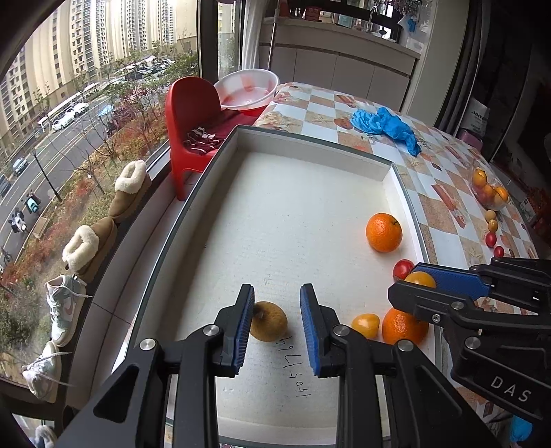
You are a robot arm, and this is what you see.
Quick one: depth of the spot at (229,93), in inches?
41.6 in

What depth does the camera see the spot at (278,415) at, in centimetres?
10.3 cm

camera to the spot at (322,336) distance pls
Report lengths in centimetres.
7.7 cm

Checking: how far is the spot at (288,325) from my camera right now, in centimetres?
14.3 cm

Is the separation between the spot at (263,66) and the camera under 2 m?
yes

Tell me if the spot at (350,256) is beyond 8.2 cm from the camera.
yes

